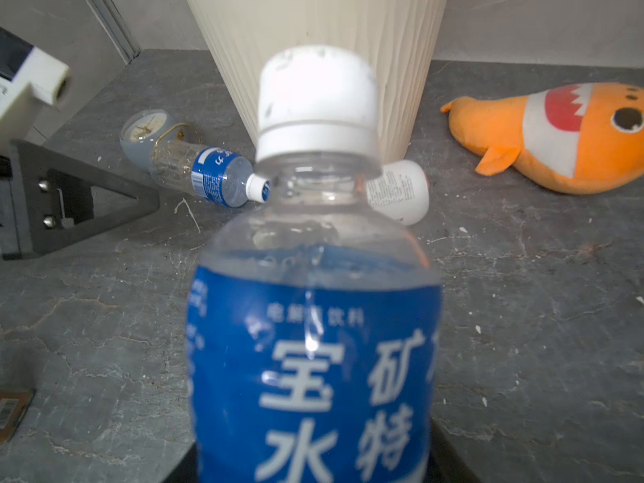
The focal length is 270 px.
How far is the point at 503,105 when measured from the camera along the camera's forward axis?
304 mm

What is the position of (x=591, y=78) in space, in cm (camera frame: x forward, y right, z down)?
(40.9, 41.0, -23.3)

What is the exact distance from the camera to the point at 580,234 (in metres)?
0.287

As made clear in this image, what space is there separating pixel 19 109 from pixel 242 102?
0.538ft

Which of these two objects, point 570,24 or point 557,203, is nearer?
point 557,203

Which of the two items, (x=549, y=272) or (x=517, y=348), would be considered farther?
(x=549, y=272)

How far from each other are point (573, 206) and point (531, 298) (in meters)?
0.129

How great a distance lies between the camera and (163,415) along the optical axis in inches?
9.77

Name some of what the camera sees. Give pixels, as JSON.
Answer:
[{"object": "held bottle", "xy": [315, 293]}]

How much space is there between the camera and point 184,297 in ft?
1.004

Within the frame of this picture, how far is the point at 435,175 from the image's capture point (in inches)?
13.78

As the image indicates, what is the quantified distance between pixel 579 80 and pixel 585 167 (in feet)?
0.908

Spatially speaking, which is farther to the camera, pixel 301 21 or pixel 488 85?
pixel 488 85

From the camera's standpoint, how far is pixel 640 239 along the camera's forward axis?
0.277 metres

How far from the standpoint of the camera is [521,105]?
0.290 meters

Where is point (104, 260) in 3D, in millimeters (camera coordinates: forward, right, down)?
(345, -275, 23)

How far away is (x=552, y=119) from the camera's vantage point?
0.866 feet

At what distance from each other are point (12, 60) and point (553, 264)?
0.483 metres
